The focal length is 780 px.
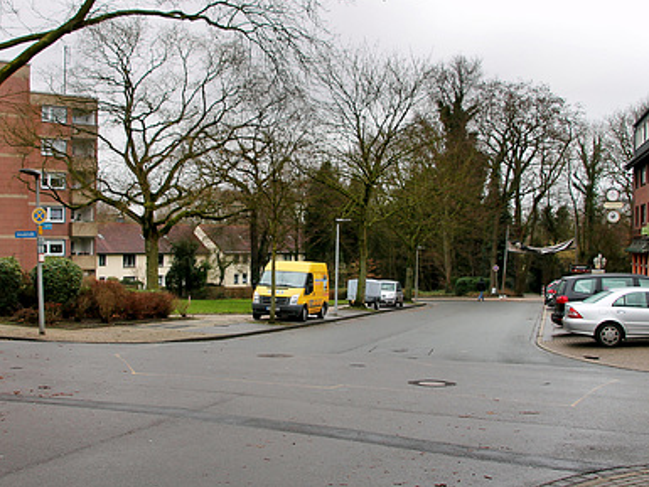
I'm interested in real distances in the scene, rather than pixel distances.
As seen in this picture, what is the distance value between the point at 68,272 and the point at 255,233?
36.4m

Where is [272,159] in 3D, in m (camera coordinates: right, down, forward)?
(-2.51, -4.04, 37.16)

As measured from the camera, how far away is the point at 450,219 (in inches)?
2344

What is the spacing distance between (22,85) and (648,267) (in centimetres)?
4288

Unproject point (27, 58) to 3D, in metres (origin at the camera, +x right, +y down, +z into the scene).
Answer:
(-7.00, -4.38, 18.10)

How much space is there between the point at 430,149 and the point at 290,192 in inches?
431

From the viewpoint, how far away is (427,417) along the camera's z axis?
31.0 feet

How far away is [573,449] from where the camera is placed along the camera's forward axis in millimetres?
7960

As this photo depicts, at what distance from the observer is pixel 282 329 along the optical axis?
26.7m

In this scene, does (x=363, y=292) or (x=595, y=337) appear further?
(x=363, y=292)

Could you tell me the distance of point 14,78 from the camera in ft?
155

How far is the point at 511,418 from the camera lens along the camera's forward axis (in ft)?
31.3

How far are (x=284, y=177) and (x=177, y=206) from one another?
650cm

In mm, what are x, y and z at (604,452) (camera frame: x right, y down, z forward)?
(2762, 2064, 7848)

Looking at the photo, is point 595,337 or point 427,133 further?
point 427,133

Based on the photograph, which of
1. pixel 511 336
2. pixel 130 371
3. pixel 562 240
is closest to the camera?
pixel 130 371

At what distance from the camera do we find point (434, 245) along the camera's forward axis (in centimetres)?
7141

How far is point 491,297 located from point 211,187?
116 feet

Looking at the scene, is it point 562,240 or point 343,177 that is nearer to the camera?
point 343,177

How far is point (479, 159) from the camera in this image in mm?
58268

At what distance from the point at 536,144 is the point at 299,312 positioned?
3422 cm

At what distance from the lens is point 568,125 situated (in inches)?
2277

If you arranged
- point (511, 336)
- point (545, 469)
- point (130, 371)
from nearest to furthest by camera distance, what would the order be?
point (545, 469), point (130, 371), point (511, 336)
